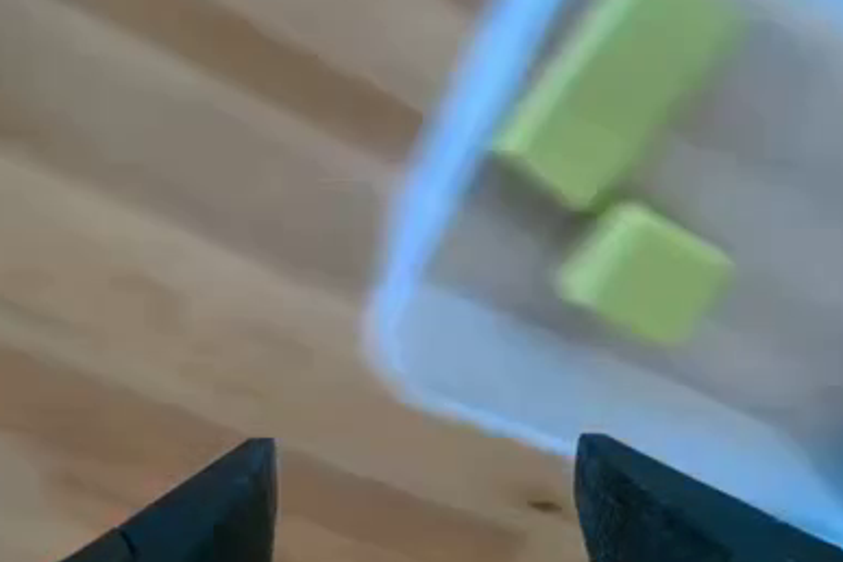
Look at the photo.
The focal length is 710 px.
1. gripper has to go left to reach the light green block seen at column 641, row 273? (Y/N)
N
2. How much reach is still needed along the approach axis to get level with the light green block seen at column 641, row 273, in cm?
It's 9.3cm.
